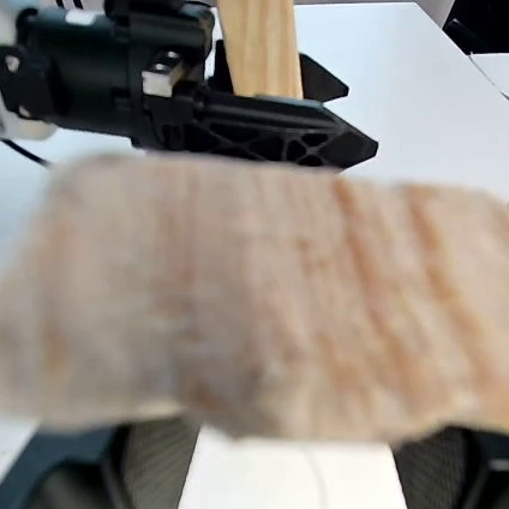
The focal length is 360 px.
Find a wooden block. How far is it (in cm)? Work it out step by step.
Location: (275, 55)
Endpoints: (226, 47), (295, 40)
Apparent span = √((295 - 226)² + (47 - 40)²) = 69 px
Actual span ≈ 3.1 cm
Depth = focal length × actual span / apparent span = 360 × 3.1 / 69 = 16.2 cm
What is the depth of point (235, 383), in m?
0.058
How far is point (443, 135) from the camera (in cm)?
43.0
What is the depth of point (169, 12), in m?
0.137
